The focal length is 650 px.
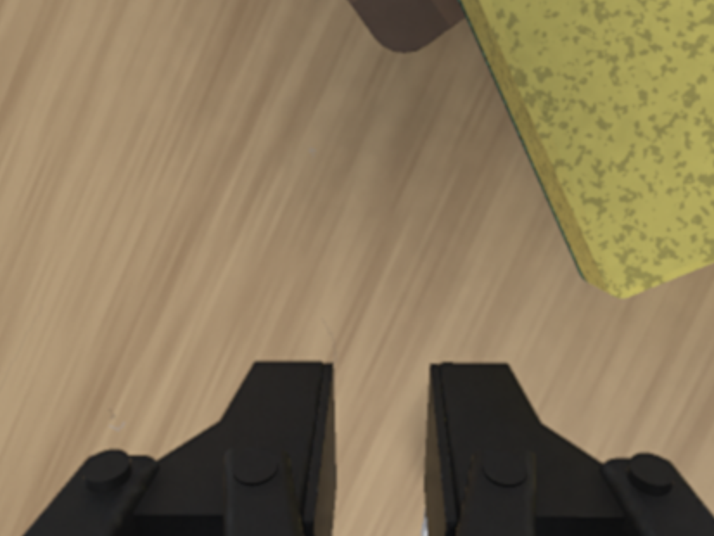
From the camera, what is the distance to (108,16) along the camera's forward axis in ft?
0.648

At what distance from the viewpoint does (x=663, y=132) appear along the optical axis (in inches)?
5.30

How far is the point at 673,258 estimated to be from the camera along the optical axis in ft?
0.447

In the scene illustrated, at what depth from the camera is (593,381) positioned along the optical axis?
0.180 metres

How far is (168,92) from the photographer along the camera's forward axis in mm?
196

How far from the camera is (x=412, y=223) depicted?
186mm

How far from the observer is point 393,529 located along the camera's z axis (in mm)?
194

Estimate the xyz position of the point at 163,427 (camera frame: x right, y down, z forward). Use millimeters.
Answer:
(-59, 49, 204)

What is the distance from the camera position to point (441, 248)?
18.5 cm

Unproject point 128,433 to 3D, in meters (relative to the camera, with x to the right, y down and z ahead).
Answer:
(-0.070, 0.051, 0.206)
